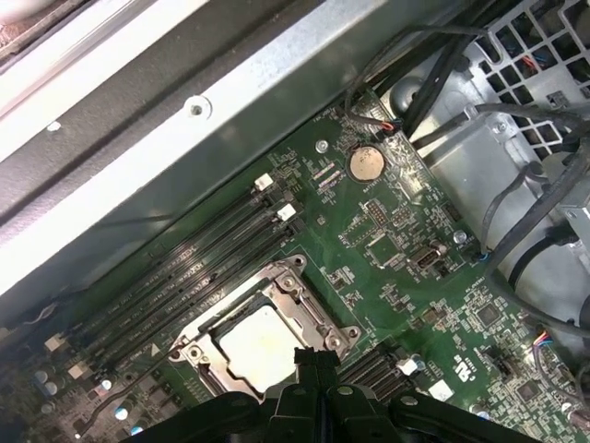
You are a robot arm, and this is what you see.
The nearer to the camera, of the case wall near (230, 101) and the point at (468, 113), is the case wall near (230, 101).
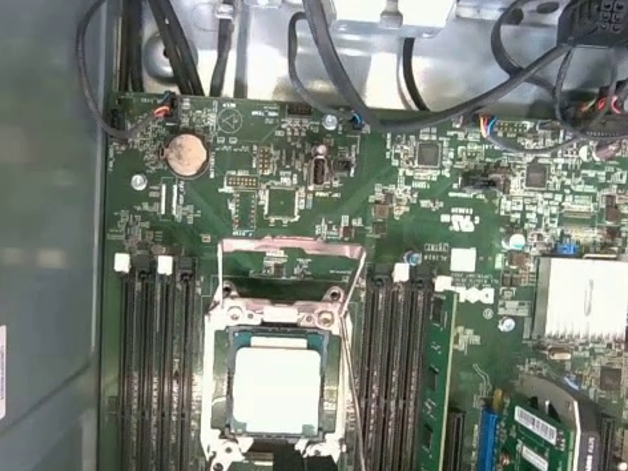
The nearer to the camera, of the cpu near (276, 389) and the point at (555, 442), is the point at (555, 442).
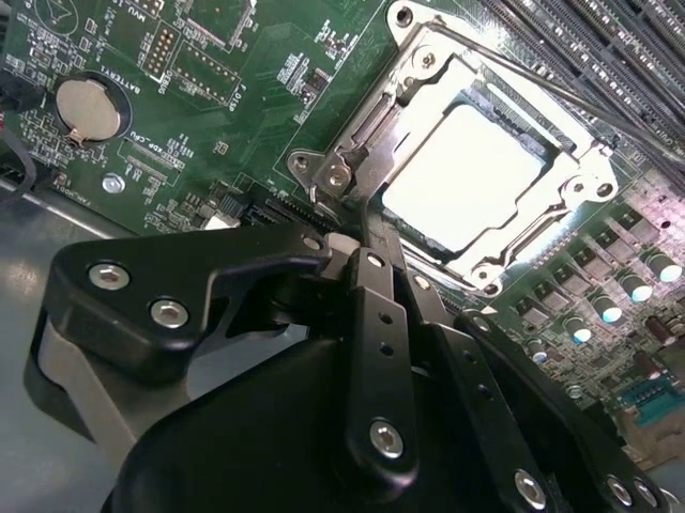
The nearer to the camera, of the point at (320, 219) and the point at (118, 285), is the point at (118, 285).
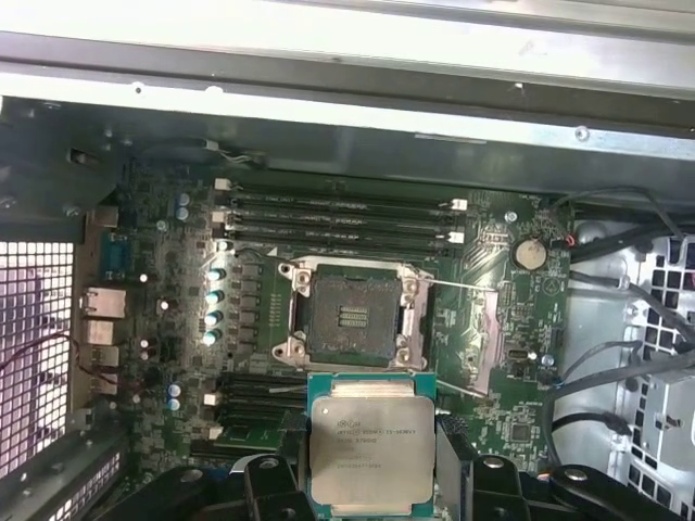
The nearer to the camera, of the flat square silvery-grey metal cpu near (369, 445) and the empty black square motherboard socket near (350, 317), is the flat square silvery-grey metal cpu.
